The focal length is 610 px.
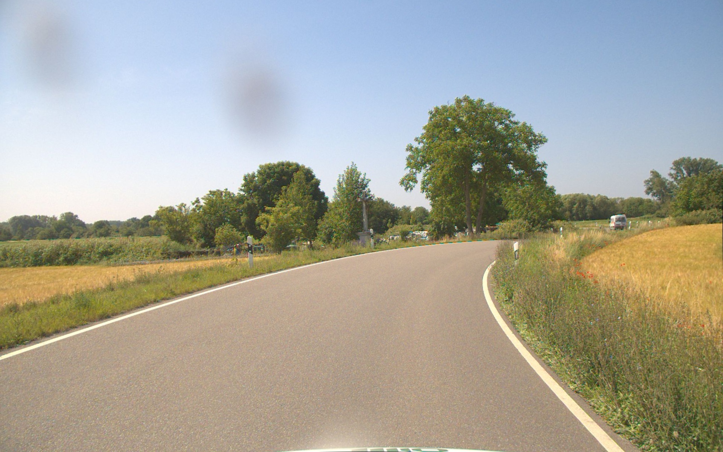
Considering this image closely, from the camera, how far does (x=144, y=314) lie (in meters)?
9.65

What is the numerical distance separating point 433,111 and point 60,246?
137 feet

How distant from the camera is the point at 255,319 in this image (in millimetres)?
9394

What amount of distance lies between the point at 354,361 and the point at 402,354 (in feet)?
2.16

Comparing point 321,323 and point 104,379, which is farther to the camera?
point 321,323

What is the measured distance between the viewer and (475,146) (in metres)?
47.8

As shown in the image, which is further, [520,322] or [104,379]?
[520,322]

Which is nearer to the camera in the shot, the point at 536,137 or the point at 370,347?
the point at 370,347

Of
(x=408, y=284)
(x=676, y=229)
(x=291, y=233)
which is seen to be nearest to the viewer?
(x=408, y=284)

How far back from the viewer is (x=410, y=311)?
10.5 m

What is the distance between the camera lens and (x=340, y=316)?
387 inches

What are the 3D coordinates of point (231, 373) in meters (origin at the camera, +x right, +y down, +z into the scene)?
(-1.36, 1.45, 6.10)

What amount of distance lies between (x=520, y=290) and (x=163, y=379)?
19.6 ft

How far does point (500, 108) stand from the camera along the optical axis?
54.7 metres

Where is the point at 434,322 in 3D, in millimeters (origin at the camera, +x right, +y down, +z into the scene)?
(1036, 1482, 9419)

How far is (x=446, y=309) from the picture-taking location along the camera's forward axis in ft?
35.7

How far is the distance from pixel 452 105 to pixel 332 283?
140 feet

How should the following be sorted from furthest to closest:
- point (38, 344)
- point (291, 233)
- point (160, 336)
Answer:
point (291, 233), point (160, 336), point (38, 344)

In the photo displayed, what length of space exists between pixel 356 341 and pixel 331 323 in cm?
149

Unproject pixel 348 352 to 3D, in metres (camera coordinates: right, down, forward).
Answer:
(-0.21, 1.45, 7.09)

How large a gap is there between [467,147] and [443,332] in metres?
41.8

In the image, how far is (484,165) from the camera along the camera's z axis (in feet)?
176

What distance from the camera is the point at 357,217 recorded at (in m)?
41.4
